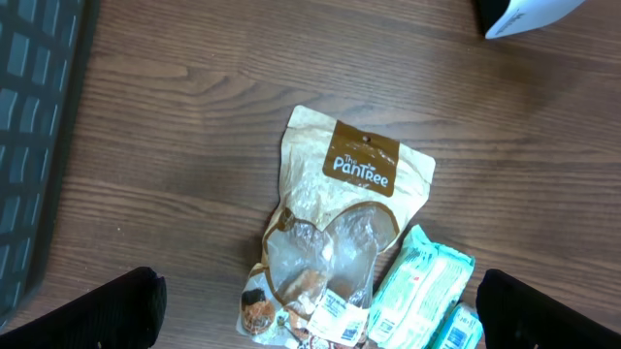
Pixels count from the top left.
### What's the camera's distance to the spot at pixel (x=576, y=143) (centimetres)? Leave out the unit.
34.1

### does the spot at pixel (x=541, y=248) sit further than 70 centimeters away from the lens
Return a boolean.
False

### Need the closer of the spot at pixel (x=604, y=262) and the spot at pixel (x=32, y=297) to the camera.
spot at pixel (x=32, y=297)

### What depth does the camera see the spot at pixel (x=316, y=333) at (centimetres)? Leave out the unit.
28.4

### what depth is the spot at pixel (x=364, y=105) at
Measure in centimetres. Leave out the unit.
32.0

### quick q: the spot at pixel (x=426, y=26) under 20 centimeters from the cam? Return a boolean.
False

